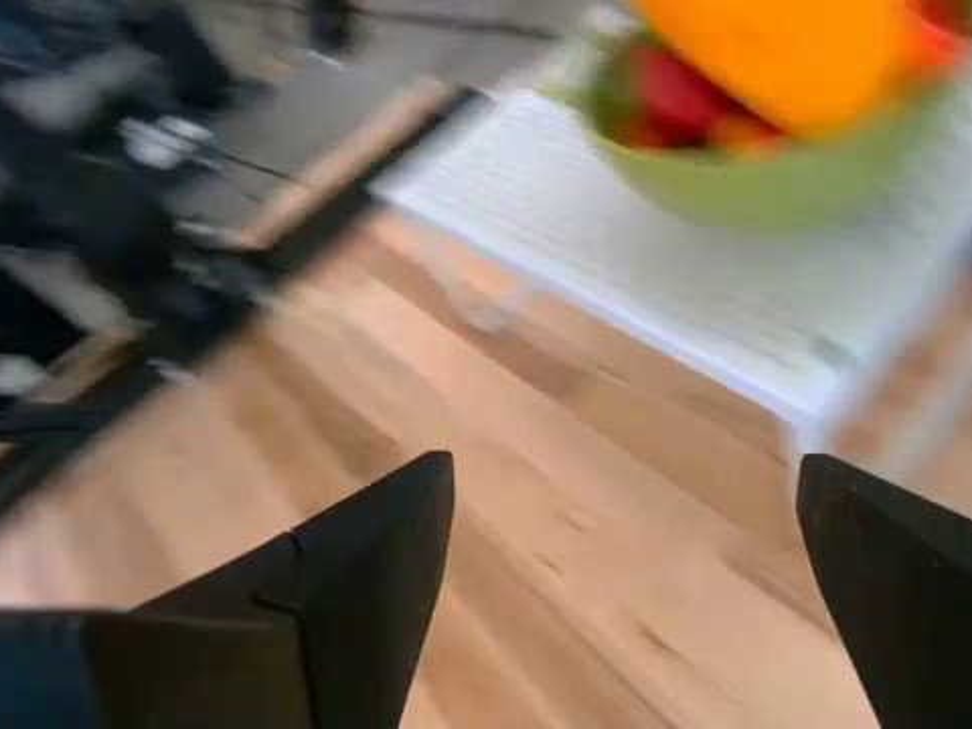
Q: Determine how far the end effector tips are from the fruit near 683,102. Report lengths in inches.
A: About 6.4 inches
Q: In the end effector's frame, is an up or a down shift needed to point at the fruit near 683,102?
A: Up
